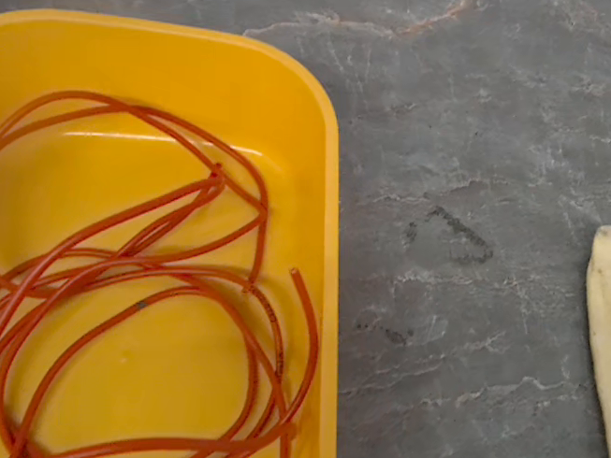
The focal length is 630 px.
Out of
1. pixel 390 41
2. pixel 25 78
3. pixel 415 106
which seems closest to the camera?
pixel 25 78

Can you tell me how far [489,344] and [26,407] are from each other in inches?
7.90

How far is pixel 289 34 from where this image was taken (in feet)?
1.305

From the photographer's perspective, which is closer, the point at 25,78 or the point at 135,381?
the point at 135,381

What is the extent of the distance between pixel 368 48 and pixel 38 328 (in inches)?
9.15

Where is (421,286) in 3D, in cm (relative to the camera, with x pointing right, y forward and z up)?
(6.2, 32.0, -2.8)

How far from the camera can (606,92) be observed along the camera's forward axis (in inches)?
15.78

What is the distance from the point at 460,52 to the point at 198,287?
0.736 ft

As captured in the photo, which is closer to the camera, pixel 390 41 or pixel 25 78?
pixel 25 78

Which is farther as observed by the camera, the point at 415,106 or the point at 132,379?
the point at 415,106

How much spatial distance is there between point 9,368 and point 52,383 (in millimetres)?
17

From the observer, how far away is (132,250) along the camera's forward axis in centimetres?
31.0

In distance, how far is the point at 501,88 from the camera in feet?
1.289

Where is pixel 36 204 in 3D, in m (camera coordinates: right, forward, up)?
(-0.116, 0.323, 0.011)

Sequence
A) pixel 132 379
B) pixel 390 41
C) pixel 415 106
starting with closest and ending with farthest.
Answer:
1. pixel 132 379
2. pixel 415 106
3. pixel 390 41

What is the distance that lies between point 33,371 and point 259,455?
0.315ft

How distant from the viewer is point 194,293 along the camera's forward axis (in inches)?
11.99

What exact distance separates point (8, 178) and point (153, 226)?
2.64 inches

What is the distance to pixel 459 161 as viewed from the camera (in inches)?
14.21

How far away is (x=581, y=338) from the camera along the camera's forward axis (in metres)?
0.311

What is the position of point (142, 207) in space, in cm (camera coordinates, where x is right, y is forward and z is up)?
(-7.1, 31.9, 1.0)

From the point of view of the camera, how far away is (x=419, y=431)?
28.6 cm

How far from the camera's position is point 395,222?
1.108 ft
